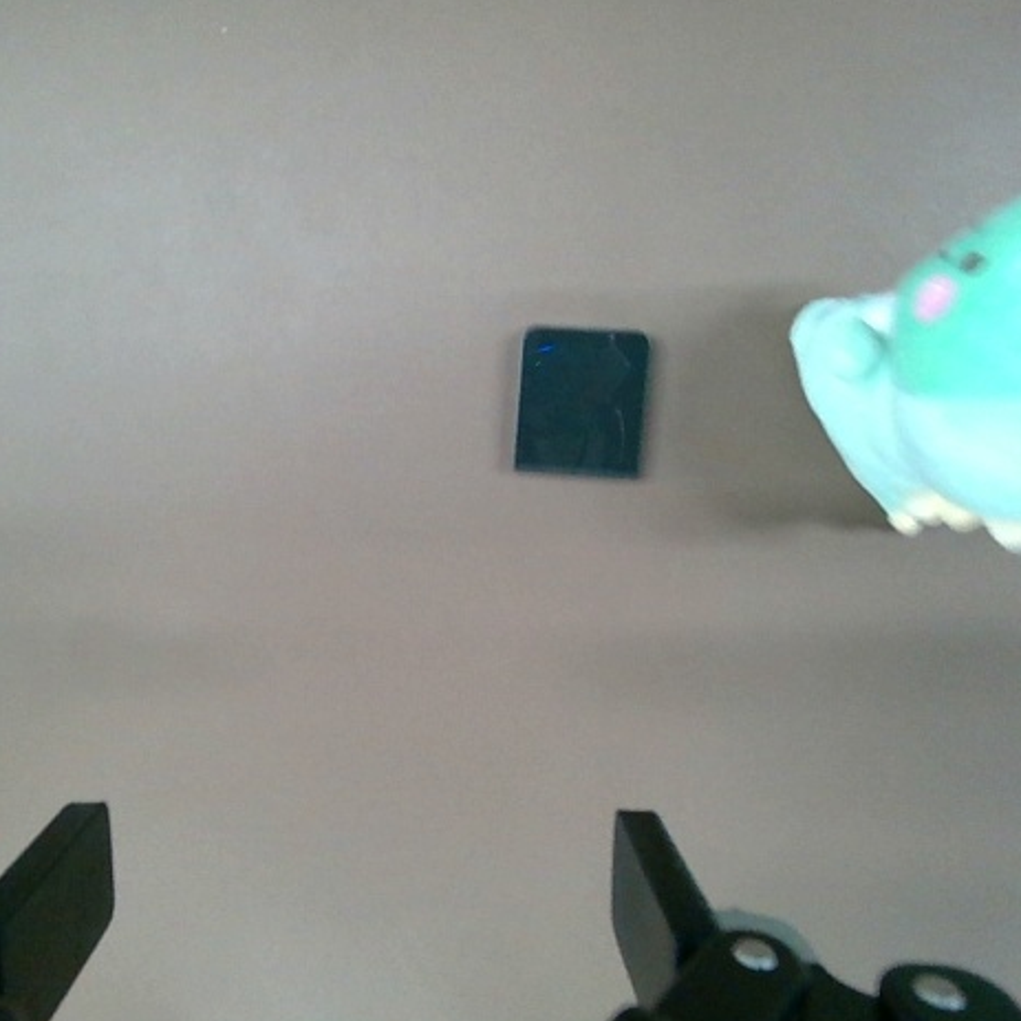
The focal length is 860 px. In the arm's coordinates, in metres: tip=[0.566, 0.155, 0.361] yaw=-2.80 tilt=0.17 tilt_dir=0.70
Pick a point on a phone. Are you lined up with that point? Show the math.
Phone: pixel (581, 400)
Where the gripper would land: (500, 514)
Error right in the image ≈ 0.046 m
Error up in the image ≈ 0.067 m
Image right, in the arm's axes = (cos(yaw), sin(yaw)) = (cos(-2.80), sin(-2.80)) = (-0.942, -0.335)
Image up, in the arm's axes = (-sin(yaw), cos(yaw)) = (0.335, -0.942)
Move = error right · image right + error up · image up = 0.046 · (-0.942, -0.335) + 0.067 · (0.335, -0.942) = (-0.021, -0.079) m
Target = tip + move = (0.566, 0.155) + (-0.021, -0.079) = (0.545, 0.076) m
Distance to move = √((-0.021)² + (-0.079)²) = 0.082 m
Lined up (within 0.02 m)? 0.082 ≥ 0.02, so no
